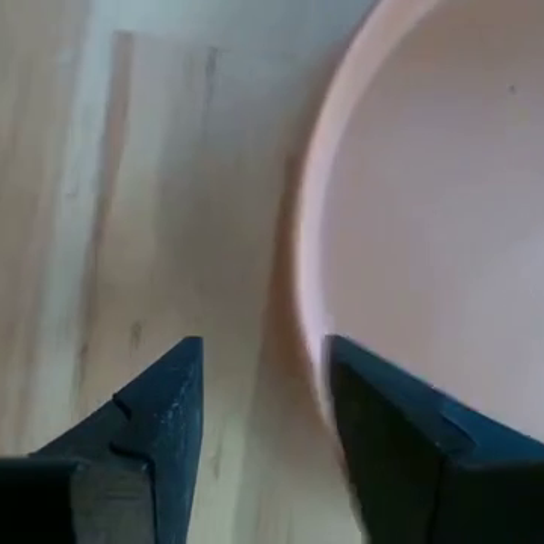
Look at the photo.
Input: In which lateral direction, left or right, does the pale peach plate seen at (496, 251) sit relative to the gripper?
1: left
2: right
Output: 2
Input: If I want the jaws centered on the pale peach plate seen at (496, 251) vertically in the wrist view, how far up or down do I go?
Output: up 0.5 inches
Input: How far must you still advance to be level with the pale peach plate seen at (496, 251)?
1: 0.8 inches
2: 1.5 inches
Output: 2
